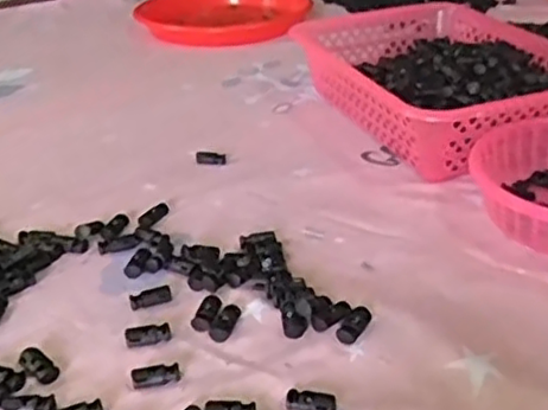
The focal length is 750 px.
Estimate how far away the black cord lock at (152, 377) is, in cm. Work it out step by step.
Edge pixels: (131, 380), (181, 371)
Actual span: about 3.0 cm
Apparent span = sqrt((181 - 131)^2 + (380 - 371)^2) = 51 px
Depth = focal length * actual span / apparent span = 750 * 3.0 / 51 = 44.1 cm
